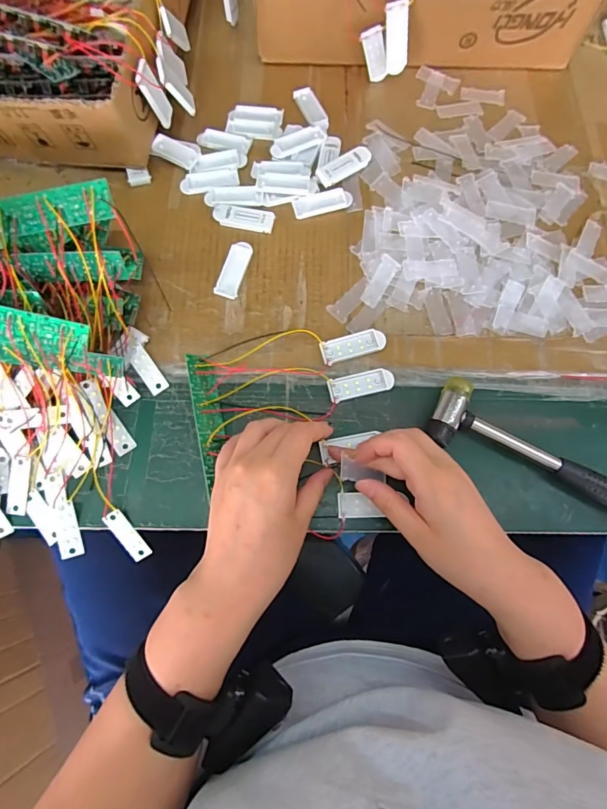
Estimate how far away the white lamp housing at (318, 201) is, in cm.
40.9
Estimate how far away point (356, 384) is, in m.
0.369
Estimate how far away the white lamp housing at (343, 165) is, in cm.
41.7
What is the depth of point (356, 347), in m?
0.373
